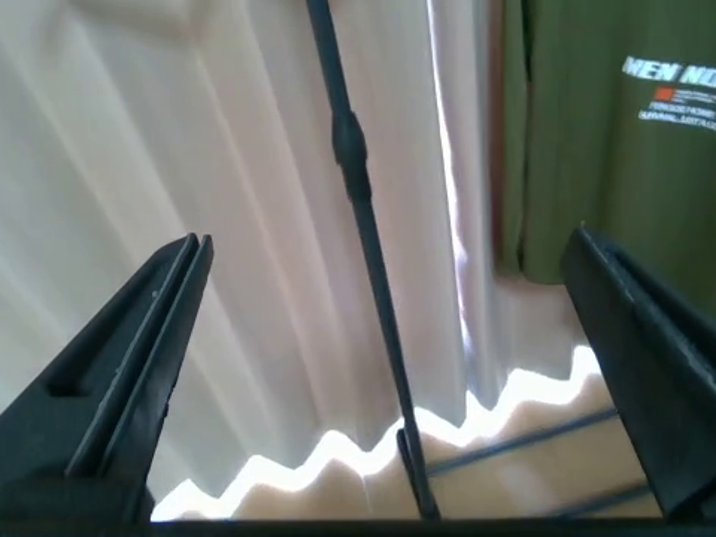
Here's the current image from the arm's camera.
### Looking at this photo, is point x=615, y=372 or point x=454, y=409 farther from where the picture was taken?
point x=454, y=409

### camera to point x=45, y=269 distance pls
67.3 cm

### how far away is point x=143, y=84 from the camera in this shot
54.8 cm

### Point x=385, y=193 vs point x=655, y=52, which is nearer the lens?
point x=655, y=52

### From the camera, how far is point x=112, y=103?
53.8 cm

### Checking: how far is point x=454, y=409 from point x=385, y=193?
55.1 cm

